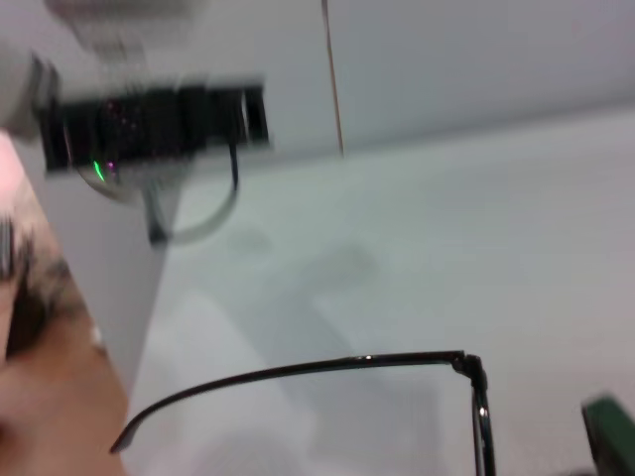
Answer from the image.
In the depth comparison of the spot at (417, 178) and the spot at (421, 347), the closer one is the spot at (421, 347).
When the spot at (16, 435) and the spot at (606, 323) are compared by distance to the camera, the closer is the spot at (606, 323).
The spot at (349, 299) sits 0.520 m from the camera.
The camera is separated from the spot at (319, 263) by 0.570 m.
